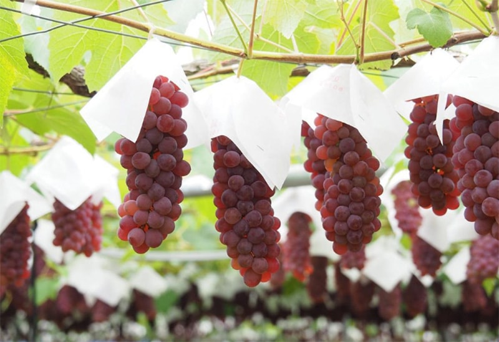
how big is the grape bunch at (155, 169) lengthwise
Around 19.2 cm.
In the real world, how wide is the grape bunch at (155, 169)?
Around 7.4 cm.
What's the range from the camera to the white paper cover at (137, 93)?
Around 106.5 cm.
